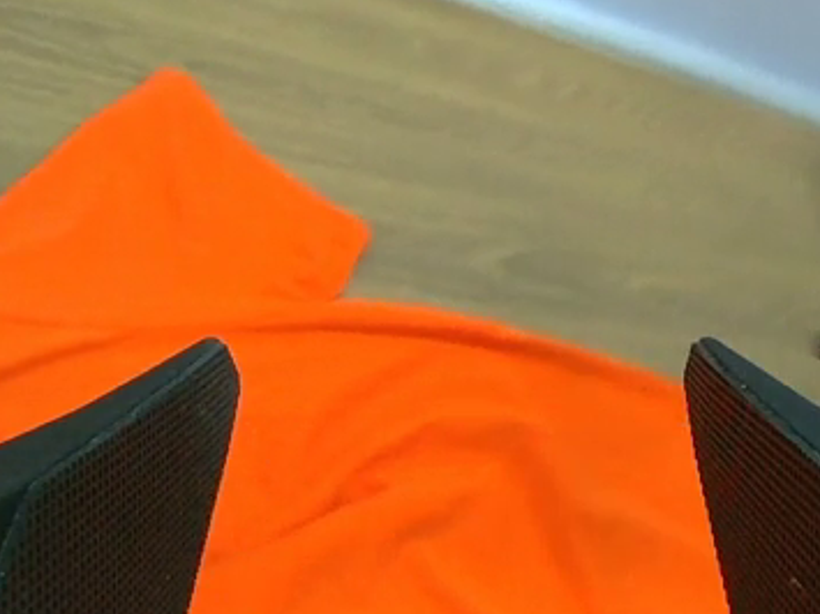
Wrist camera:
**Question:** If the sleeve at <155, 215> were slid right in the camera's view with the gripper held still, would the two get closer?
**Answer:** yes

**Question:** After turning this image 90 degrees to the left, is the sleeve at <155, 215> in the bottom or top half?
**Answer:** bottom

